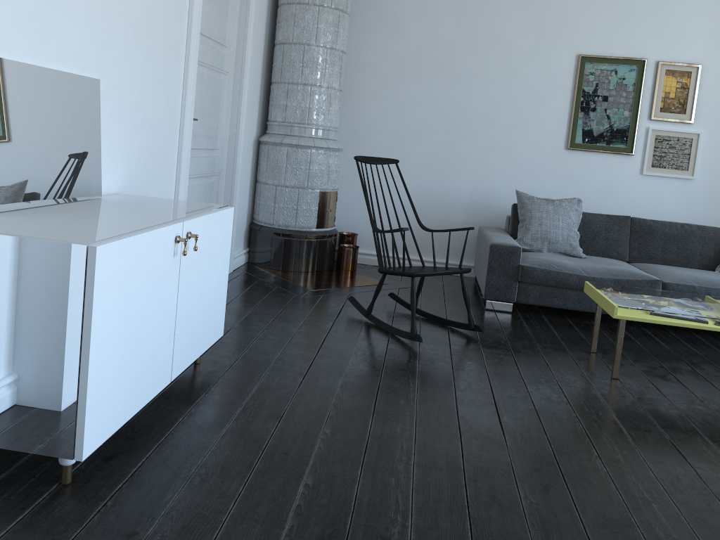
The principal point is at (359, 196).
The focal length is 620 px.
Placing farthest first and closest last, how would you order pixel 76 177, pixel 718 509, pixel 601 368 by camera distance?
pixel 601 368
pixel 76 177
pixel 718 509

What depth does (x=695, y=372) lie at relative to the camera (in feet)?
11.4

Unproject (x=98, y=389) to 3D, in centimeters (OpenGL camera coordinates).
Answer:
(-75, -55, -178)

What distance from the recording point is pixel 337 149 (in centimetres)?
511

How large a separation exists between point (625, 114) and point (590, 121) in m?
0.29

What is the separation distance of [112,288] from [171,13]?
6.38ft

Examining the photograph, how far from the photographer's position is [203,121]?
13.3 feet

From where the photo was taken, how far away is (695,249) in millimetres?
4886

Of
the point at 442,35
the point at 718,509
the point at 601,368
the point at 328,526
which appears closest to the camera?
the point at 328,526

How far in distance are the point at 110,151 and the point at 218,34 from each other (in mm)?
1611

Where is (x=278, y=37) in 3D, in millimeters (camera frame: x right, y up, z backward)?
(-670, 1298, -5067)

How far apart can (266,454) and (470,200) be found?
12.2ft

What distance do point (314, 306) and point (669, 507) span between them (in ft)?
7.93

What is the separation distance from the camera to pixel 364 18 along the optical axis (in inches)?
216

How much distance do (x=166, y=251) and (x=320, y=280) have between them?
107 inches

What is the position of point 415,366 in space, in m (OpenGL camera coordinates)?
(0.28, -0.85, -3.10)

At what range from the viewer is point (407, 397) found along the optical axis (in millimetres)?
2708

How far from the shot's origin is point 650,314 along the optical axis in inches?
126

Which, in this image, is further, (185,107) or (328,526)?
(185,107)

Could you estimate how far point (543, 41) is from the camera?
5326 mm

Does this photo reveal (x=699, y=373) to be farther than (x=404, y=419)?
Yes

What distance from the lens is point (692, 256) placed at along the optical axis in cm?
488

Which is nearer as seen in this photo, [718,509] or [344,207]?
[718,509]
